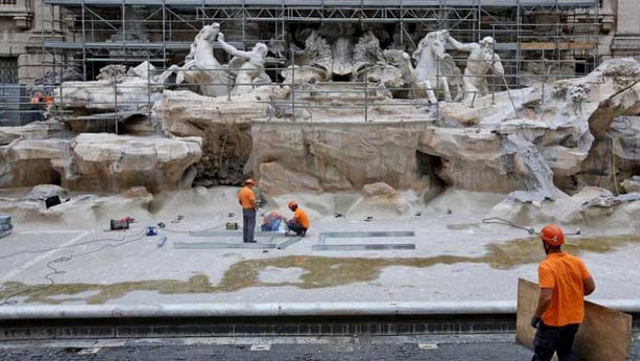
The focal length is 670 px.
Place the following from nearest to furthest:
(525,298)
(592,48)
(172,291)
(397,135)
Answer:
(525,298) < (172,291) < (397,135) < (592,48)

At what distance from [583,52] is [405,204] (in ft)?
41.8

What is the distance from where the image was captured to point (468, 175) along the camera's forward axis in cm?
1422

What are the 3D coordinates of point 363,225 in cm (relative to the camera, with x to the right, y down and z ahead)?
(83, 86, 1286)

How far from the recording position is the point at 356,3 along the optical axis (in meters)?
20.6

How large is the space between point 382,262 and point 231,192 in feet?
19.8

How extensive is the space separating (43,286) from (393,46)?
15336 millimetres

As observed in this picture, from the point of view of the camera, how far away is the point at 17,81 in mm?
23308

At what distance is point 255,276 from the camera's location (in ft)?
29.4

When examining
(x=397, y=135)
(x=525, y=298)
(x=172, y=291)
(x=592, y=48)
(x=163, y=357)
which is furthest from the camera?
(x=592, y=48)

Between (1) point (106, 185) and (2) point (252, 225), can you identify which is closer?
(2) point (252, 225)

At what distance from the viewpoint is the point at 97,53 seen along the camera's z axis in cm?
2157

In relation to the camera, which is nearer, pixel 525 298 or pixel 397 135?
pixel 525 298

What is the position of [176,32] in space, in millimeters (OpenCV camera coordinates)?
(-4764, -4909, 22299)

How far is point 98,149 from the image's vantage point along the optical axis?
44.6 feet

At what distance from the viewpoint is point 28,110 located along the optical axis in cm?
1715

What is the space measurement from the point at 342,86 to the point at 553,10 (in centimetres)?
923

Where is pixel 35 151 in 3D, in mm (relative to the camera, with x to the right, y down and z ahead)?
(-6151, -631, 14591)

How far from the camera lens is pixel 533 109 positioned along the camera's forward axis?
48.8 ft

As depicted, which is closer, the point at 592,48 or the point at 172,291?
the point at 172,291

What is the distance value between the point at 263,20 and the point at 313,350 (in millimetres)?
15220

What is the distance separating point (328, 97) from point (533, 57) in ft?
31.6

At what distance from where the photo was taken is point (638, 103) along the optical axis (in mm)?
15290
